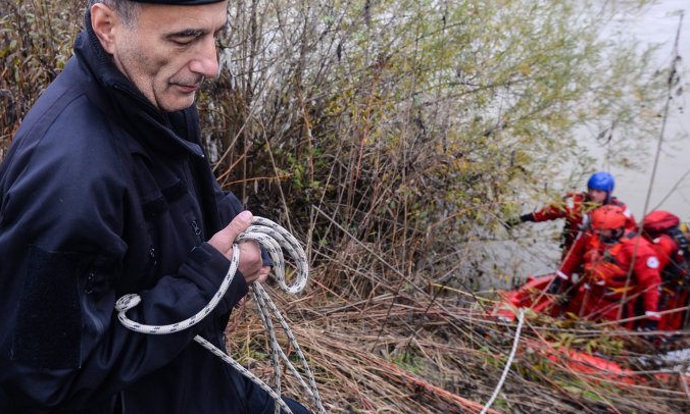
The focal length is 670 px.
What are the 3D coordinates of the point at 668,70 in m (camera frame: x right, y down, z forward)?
(2.97, -1.25, 6.01)

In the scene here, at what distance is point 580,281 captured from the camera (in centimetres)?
568

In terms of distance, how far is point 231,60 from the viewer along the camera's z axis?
192 inches

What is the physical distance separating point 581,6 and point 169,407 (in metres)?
7.36

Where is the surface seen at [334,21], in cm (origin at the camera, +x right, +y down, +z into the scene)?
(-7, -135, 490)

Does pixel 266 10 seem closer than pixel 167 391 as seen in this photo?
No

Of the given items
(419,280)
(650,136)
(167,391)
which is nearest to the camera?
(167,391)

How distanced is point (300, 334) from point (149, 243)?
1.96 meters

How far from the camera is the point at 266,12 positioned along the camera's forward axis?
4.87 metres

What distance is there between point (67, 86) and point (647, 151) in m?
7.25

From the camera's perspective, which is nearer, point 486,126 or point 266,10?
point 266,10

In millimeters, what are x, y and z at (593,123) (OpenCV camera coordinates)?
(2587, -866, 6843)

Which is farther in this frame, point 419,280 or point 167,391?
point 419,280

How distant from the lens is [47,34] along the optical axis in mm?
4110

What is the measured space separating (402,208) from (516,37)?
8.32 ft

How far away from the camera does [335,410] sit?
110 inches

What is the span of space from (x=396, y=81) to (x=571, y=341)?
230cm

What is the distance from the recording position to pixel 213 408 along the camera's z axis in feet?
5.26

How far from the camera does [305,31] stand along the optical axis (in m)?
4.83

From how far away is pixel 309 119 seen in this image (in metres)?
4.94

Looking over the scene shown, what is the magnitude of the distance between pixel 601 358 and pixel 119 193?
3.43 meters

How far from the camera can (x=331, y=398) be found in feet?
9.41

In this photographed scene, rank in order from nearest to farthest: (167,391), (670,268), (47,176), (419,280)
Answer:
(47,176) → (167,391) → (419,280) → (670,268)
